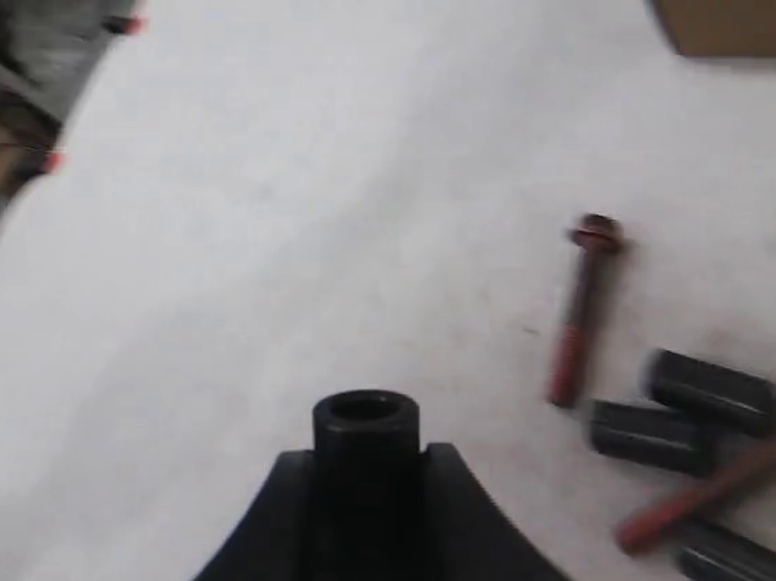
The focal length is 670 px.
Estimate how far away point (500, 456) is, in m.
0.23
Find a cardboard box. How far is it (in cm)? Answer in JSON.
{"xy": [703, 28], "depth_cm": 24.6}
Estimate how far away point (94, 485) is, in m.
0.34
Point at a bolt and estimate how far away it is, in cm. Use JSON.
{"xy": [599, 234], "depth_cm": 23.7}
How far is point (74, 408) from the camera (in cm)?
36.8
